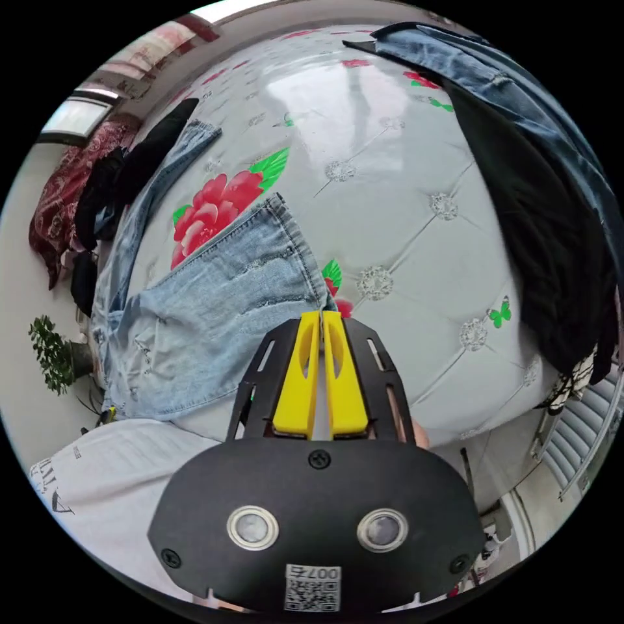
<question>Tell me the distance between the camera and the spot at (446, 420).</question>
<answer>7.5 inches</answer>
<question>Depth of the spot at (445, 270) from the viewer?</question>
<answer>7.2 inches</answer>
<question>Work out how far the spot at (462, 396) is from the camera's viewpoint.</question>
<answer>7.2 inches</answer>
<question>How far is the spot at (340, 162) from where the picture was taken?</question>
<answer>8.1 inches</answer>
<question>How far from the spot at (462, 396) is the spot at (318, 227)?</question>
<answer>11.6 inches</answer>
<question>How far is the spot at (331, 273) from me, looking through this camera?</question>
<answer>8.7 inches</answer>
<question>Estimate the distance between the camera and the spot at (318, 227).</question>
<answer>8.7 inches</answer>
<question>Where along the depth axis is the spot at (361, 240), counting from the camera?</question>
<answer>8.2 inches</answer>
